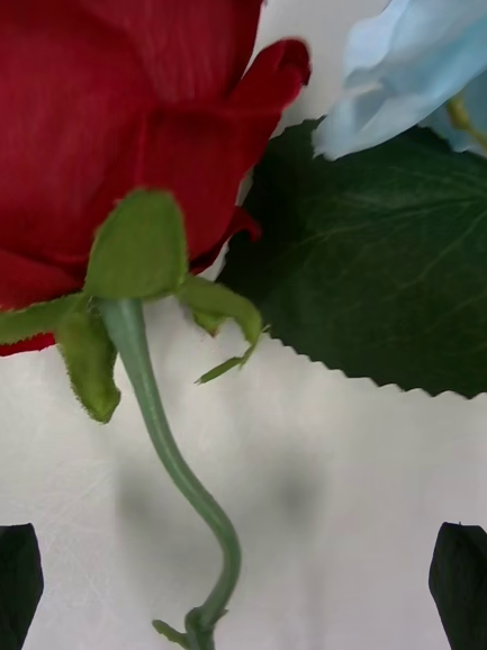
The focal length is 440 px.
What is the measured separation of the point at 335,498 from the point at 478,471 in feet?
0.157

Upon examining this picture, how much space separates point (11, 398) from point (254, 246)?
0.088 meters

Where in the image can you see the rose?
(95,151)

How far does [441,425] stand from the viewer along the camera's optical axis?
142mm

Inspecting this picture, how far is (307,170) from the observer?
0.110 m

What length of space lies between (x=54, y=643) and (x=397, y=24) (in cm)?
20.2

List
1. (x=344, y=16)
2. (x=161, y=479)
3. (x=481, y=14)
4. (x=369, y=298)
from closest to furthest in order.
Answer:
(x=481, y=14)
(x=369, y=298)
(x=344, y=16)
(x=161, y=479)

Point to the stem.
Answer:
(174, 466)

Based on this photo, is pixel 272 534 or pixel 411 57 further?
pixel 272 534

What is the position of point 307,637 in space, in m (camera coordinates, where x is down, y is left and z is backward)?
(0.110, -0.022, -0.155)

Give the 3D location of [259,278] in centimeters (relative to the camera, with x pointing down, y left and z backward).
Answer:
(-1.3, -0.4, -12.0)

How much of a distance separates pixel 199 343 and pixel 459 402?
0.084m

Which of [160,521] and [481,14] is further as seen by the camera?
[160,521]

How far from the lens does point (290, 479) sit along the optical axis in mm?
144

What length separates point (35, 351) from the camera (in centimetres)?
13.2

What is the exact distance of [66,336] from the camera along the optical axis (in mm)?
93

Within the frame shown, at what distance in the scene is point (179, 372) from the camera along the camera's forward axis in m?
0.136

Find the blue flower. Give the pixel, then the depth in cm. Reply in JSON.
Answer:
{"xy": [444, 37], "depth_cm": 7.4}

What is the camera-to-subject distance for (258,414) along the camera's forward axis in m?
0.139

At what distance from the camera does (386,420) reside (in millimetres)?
141
